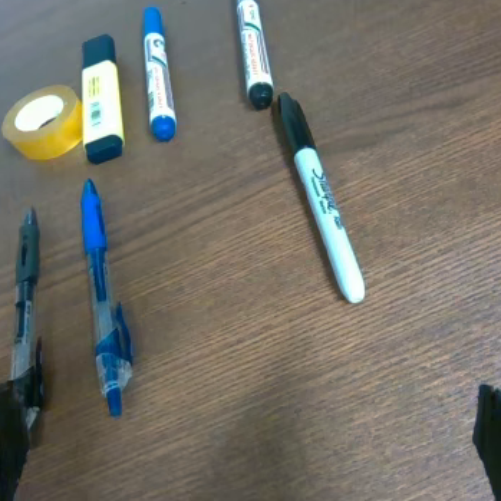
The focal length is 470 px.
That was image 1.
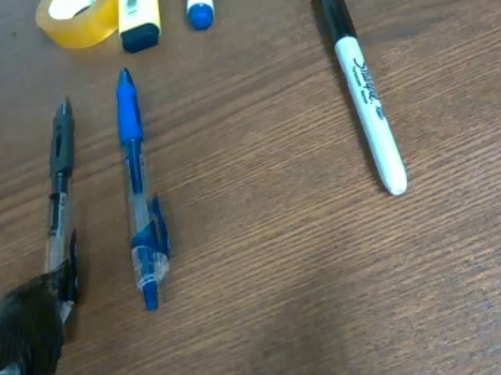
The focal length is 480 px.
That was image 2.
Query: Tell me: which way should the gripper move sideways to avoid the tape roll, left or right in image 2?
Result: Right.
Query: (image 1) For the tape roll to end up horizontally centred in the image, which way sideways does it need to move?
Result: Right.
